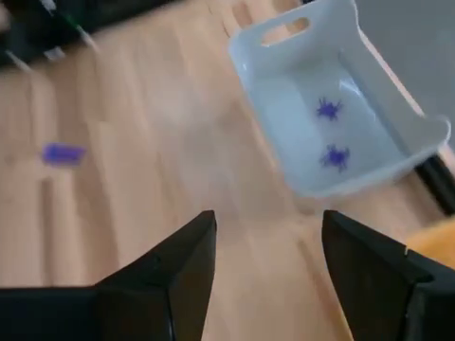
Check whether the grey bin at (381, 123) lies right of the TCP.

Yes

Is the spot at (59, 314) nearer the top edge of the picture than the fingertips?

No

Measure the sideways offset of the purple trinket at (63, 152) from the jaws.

24.2 centimeters to the left

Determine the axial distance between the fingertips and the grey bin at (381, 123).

22.5 centimeters

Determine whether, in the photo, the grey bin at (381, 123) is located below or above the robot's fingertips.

Above

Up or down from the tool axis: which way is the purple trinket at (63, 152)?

Down

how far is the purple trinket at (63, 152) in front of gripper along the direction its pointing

27.2 centimeters

